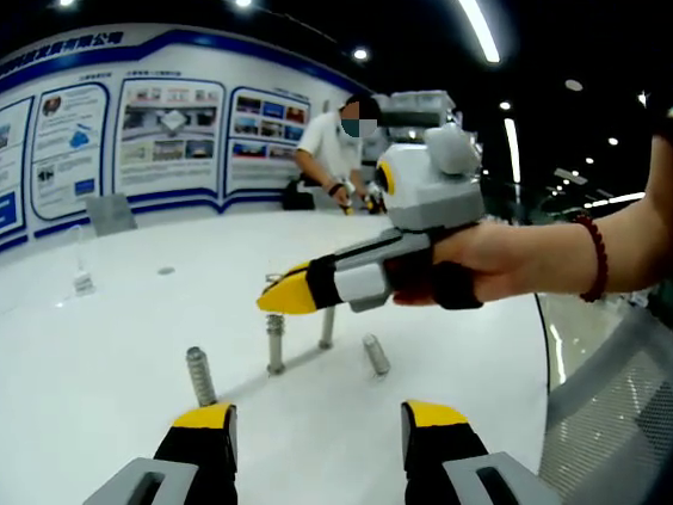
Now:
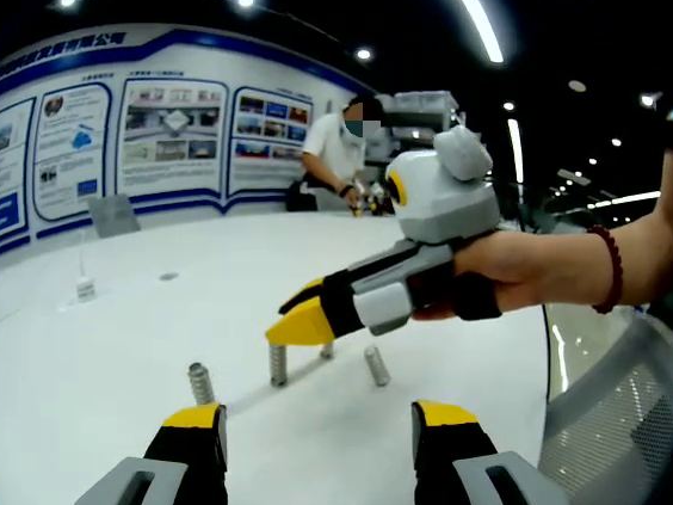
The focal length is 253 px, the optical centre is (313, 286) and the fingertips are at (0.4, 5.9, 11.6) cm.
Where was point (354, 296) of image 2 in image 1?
[335, 273]
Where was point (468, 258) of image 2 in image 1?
[448, 247]
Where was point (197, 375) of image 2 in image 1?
[195, 359]
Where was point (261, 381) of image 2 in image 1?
[258, 369]
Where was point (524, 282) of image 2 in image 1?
[504, 271]
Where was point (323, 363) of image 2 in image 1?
[322, 352]
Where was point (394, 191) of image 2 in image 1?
[384, 183]
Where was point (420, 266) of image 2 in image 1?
[398, 250]
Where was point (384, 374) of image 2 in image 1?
[384, 364]
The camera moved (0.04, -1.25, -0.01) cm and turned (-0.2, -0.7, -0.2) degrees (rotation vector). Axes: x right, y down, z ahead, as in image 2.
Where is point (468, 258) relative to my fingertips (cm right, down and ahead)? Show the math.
Same point in image 1: (448, 247)
Lens distortion: too large to triangulate
Depth by eye ~ 14.1 cm
Right of the camera ~ 10.0 cm
Down from the camera ~ -1.8 cm
From the fingertips = (right, down, depth) - fingertips = (10.0, -1.8, 14.1) - (0.4, 5.9, 11.6) = (9.6, -7.7, 2.5) cm
Between the fingers? no
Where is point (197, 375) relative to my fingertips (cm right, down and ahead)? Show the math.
Same point in image 1: (195, 359)
Lens distortion: too large to triangulate
Depth by eye ~ 15.7 cm
Right of the camera ~ -8.2 cm
Down from the camera ~ 6.3 cm
From the fingertips = (right, down, depth) - fingertips = (-8.2, 6.3, 15.7) - (0.4, 5.9, 11.6) = (-8.6, 0.4, 4.1) cm
Between the fingers? no
